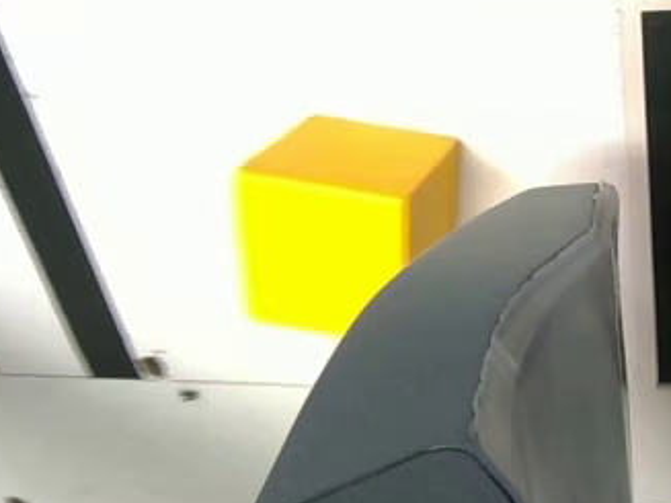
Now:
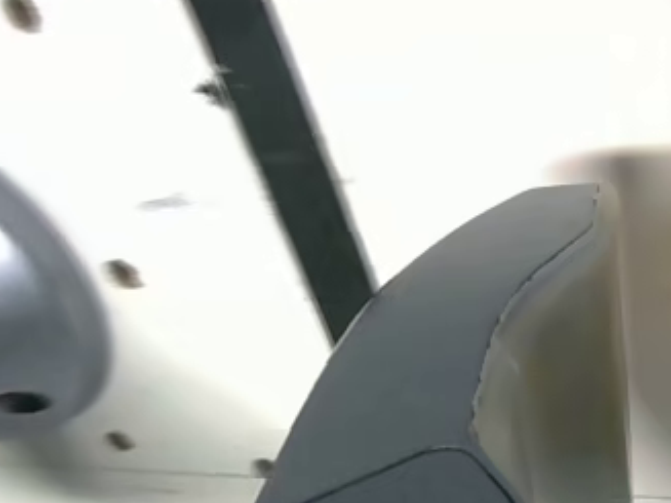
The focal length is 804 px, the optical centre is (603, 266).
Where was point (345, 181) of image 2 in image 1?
[31, 95]
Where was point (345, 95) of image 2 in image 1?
[26, 23]
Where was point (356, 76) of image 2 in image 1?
[32, 9]
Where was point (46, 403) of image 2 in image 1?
out of view
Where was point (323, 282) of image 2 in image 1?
[18, 183]
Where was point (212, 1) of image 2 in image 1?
out of view
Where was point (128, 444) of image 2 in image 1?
out of view
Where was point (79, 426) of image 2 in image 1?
out of view
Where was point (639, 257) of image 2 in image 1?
hidden
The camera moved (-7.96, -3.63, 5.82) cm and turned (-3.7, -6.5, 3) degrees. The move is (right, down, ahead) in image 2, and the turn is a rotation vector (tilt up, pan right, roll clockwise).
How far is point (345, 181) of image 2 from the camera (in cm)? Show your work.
In image 1: (31, 95)
Lens distortion: too large to triangulate
Depth by eye ≈ 17.7 cm
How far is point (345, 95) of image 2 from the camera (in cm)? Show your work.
In image 1: (26, 23)
Lens distortion: too large to triangulate
Depth by eye ≈ 16.6 cm
